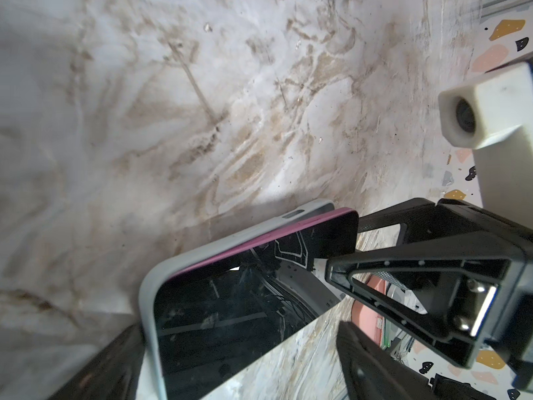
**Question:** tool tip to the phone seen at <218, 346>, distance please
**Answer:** 1.9 cm.

